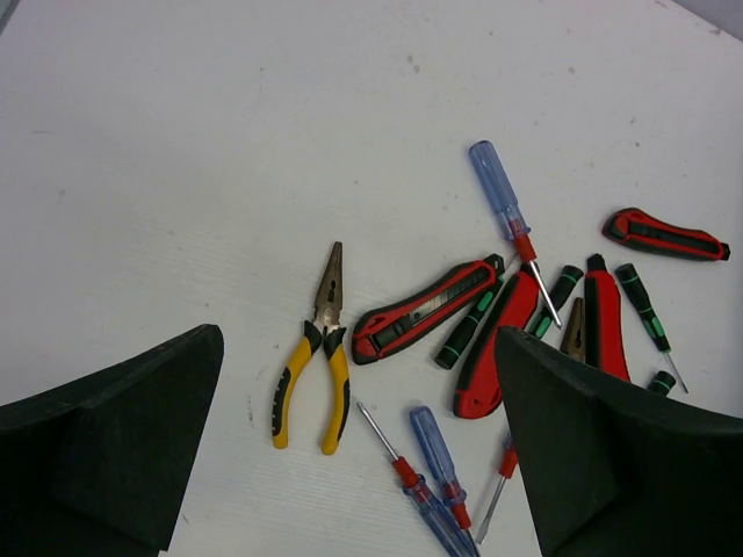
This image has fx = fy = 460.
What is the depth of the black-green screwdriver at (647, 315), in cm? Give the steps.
True size ~ 14.8 cm
Edges: (622, 265), (686, 393)
Size in pixels = sqrt((686 - 622)**2 + (393 - 265)**2) = 143 px
Depth = focal length * true size / size in pixels = 460 * 14.8 / 143 = 47.6 cm
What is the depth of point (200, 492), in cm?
31.8
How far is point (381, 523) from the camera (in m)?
0.350
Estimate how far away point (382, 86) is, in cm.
40.5
